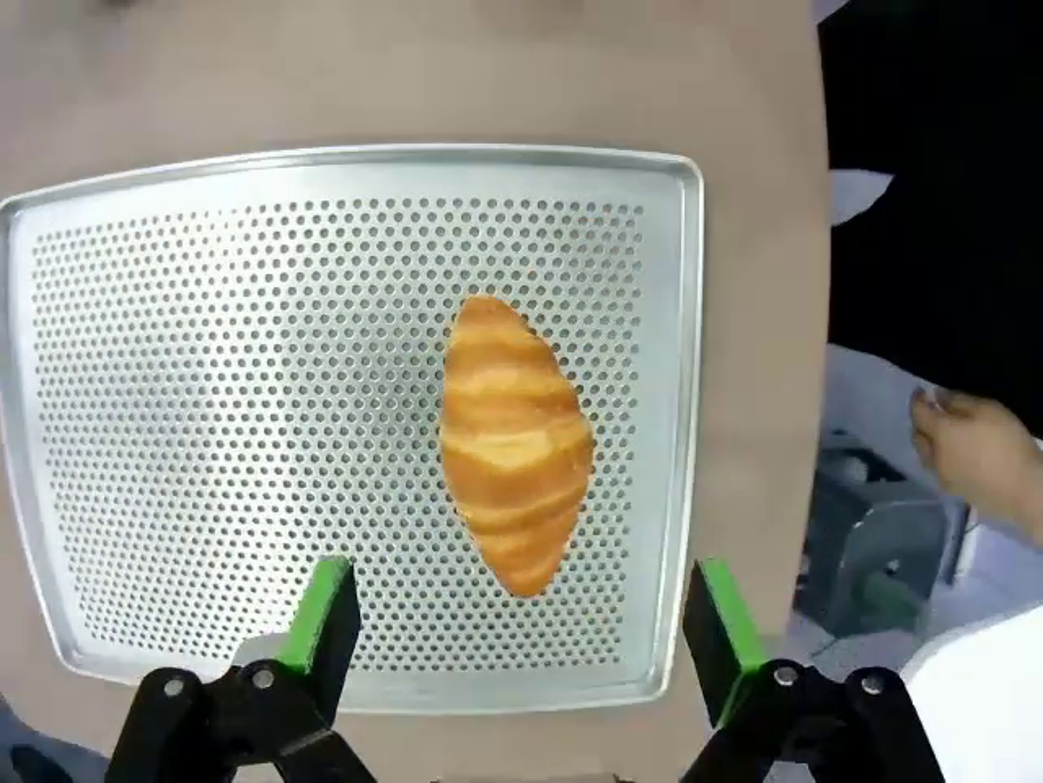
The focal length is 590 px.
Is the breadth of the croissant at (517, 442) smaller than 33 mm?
no
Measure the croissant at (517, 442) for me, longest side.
It's about 132 mm long.
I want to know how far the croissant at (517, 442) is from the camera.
The depth is 245 mm.
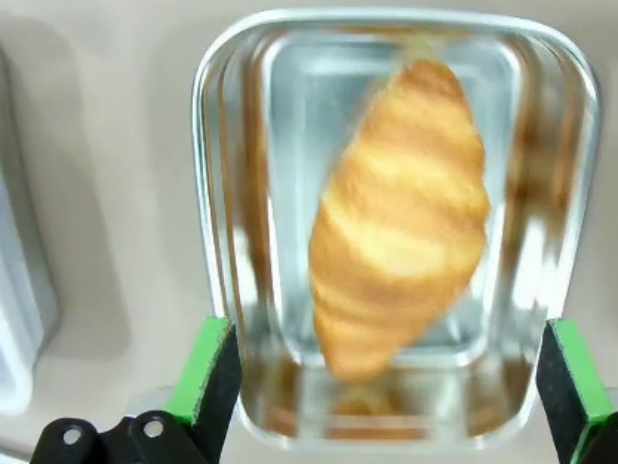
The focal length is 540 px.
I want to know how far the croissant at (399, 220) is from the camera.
The depth is 182 mm.
